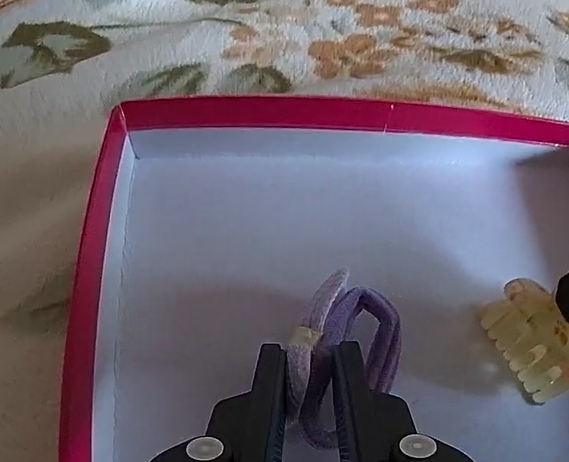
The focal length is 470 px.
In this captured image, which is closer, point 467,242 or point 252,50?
point 467,242

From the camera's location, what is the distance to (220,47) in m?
0.238

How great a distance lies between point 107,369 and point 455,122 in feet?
0.495

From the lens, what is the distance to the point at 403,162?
7.02 inches

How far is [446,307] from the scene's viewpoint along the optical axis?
0.151 meters

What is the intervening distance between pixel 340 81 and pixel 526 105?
10.3 cm

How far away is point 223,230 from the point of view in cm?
15.8

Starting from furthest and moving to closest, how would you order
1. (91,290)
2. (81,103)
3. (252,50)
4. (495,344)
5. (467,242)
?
(252,50), (81,103), (467,242), (495,344), (91,290)

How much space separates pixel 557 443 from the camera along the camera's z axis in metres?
0.127

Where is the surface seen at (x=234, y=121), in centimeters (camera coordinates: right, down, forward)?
(-1.8, -3.9, 16.3)

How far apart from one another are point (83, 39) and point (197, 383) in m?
0.212

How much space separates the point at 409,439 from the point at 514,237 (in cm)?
11.9

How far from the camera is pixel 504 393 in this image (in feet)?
0.447

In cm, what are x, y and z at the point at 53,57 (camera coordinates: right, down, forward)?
(-13.3, -9.9, 23.5)

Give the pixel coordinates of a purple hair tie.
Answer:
(370, 326)

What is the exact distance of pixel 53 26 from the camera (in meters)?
0.242

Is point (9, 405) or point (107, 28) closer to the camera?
point (9, 405)

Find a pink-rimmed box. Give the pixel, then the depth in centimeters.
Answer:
(94,250), 12.9 centimeters

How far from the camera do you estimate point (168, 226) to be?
0.157m
